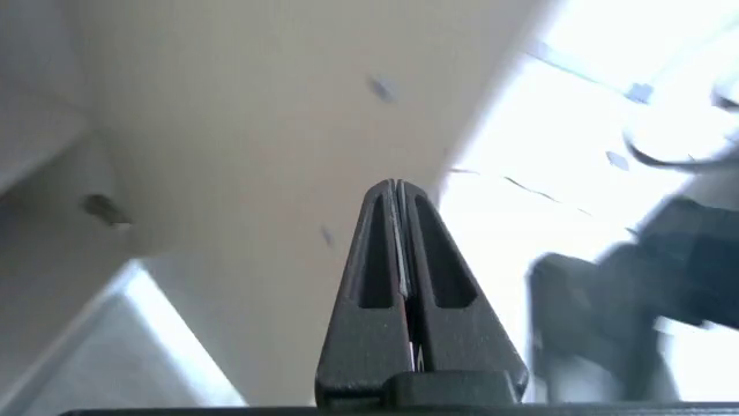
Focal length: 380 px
Operator: checking depth order, pixel column 22, row 127 or pixel column 39, row 289 nearer the camera?
(A) pixel column 22, row 127 (B) pixel column 39, row 289
Robot: (A)
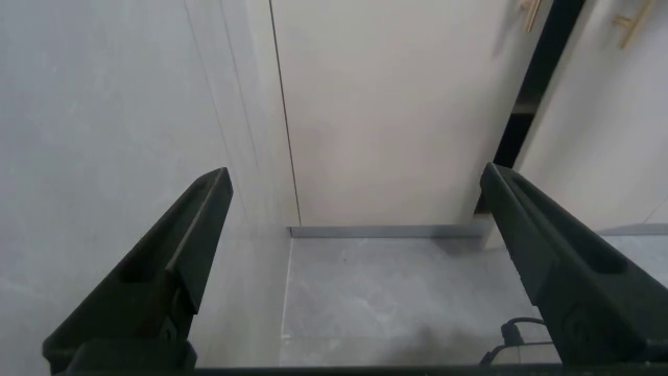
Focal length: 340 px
Operator: checking depth order, pixel column 598, row 189 or pixel column 207, row 96 nearer the camera?
(A) pixel column 598, row 189 (B) pixel column 207, row 96
Robot: (B)
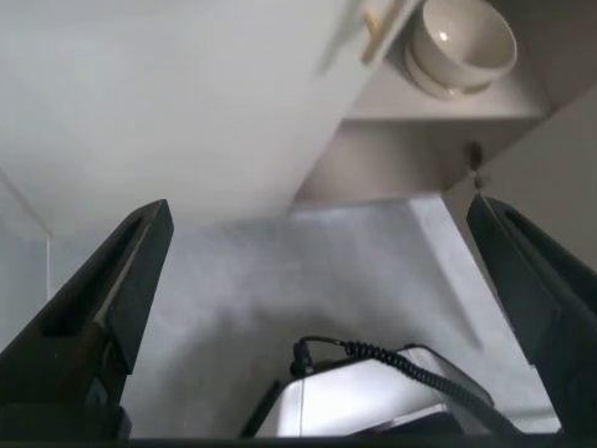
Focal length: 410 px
Operator: checking depth order, pixel column 290, row 208 or pixel column 117, row 61 nearer the camera?
(A) pixel column 117, row 61 (B) pixel column 290, row 208
Robot: (A)
